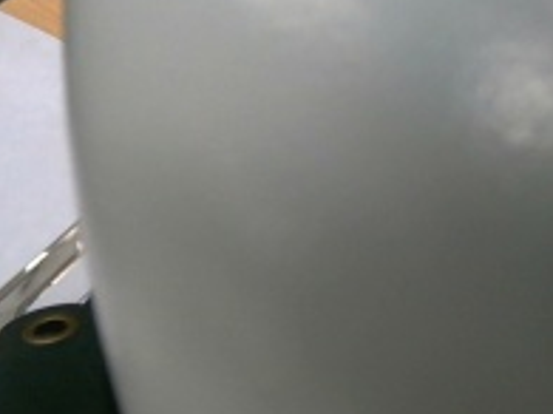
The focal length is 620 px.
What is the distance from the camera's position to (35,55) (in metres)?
0.430

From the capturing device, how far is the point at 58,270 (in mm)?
247

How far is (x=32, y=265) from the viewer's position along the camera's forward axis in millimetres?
244

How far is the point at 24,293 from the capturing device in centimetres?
24.3
